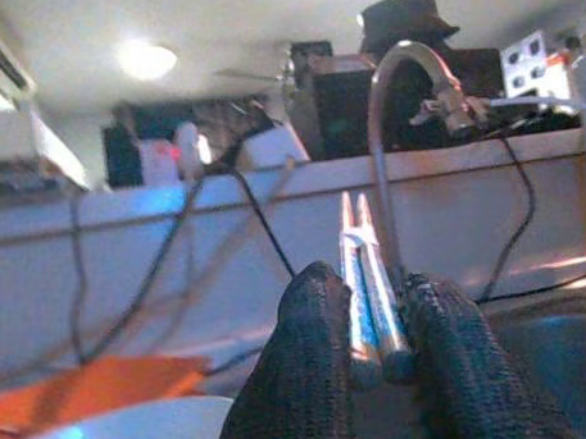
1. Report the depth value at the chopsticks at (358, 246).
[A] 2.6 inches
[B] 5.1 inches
B
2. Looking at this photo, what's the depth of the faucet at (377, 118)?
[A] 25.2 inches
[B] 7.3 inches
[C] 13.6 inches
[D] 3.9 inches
A
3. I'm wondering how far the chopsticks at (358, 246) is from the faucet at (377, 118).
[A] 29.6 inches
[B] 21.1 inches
B
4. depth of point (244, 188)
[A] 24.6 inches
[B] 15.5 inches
A
